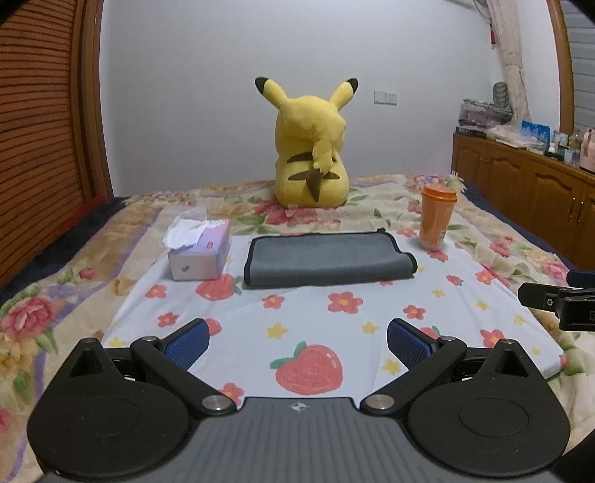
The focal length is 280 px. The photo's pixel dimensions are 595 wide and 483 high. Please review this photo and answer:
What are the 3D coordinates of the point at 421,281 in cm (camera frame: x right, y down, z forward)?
(21.7, 4.2, 46.3)

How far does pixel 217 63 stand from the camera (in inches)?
54.37

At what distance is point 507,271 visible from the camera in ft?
1.656

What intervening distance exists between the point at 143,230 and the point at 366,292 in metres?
0.620

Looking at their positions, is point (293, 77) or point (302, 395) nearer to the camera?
point (302, 395)

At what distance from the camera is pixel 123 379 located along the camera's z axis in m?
0.061

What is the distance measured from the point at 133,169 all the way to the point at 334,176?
1570 millimetres

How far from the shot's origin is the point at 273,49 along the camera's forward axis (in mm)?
1383

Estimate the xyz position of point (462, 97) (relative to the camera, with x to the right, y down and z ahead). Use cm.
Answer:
(123.5, -122.3, 158.8)

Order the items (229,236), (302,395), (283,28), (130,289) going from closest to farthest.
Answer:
(302,395) → (130,289) → (229,236) → (283,28)

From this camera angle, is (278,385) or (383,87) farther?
(383,87)

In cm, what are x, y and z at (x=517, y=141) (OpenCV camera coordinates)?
(126.9, -68.1, 113.7)

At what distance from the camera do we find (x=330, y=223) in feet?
2.403

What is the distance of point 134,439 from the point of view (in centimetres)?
4.0

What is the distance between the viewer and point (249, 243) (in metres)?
0.604

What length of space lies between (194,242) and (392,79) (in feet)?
5.906

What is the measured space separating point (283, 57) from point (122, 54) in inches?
45.00

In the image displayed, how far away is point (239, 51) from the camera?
136.0 cm

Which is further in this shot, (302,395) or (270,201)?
(270,201)

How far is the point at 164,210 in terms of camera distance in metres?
0.826

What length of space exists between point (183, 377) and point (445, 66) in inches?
90.34

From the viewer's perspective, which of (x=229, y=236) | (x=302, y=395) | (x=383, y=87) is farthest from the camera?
(x=383, y=87)

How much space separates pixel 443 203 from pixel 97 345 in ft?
1.911
